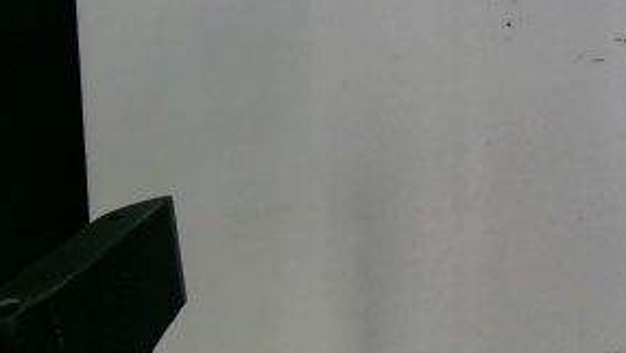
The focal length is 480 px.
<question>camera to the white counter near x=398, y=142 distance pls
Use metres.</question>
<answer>0.202</answer>
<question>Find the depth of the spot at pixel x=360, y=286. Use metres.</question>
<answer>0.203</answer>
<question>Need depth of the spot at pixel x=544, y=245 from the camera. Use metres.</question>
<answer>0.193</answer>
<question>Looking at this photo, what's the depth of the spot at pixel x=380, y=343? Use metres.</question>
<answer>0.202</answer>
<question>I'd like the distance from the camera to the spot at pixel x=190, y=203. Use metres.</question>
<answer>0.214</answer>
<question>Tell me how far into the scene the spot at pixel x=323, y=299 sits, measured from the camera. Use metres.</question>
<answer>0.205</answer>
